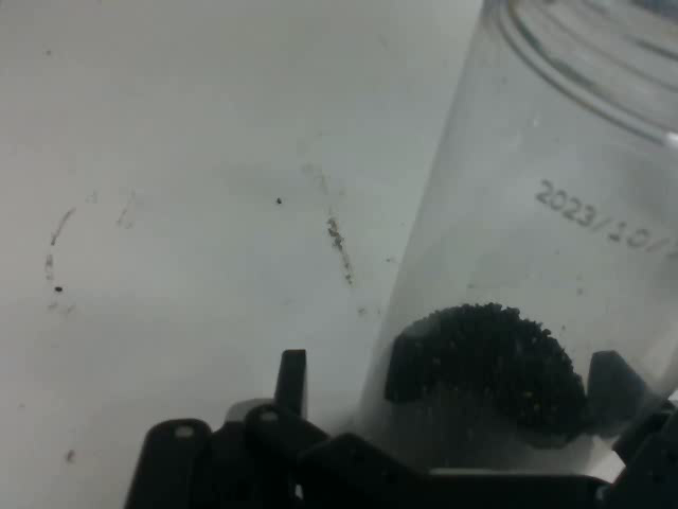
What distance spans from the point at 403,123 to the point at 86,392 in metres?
0.213

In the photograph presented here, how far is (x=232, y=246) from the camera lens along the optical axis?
274 millimetres

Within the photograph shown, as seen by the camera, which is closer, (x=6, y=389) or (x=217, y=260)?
(x=6, y=389)

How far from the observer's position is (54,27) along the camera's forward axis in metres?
0.367

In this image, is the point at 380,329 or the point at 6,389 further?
the point at 380,329

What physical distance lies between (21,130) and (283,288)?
0.152 metres

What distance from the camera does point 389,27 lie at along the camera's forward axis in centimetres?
41.9

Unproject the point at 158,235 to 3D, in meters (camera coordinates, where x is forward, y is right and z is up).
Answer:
(0.273, -0.077, 0.008)

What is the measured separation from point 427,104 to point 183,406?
22.5 centimetres

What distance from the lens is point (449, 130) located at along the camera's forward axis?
35.6cm

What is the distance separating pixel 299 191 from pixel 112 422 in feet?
0.443

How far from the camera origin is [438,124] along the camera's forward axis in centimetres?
35.4

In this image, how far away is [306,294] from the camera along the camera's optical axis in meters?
0.262

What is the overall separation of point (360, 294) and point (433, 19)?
247mm

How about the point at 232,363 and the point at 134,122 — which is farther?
the point at 134,122

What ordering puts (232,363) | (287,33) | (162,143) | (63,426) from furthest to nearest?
(287,33)
(162,143)
(232,363)
(63,426)

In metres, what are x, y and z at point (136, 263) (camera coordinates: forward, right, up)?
(0.261, -0.082, -0.004)

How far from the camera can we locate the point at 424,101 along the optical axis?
0.367 meters

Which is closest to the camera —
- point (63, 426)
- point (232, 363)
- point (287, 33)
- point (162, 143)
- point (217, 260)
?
point (63, 426)

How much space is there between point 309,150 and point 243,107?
0.153ft

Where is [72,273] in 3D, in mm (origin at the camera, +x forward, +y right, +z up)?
(254, -105, -7)

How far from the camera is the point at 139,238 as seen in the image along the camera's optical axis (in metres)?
0.270

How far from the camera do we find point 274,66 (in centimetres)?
37.0
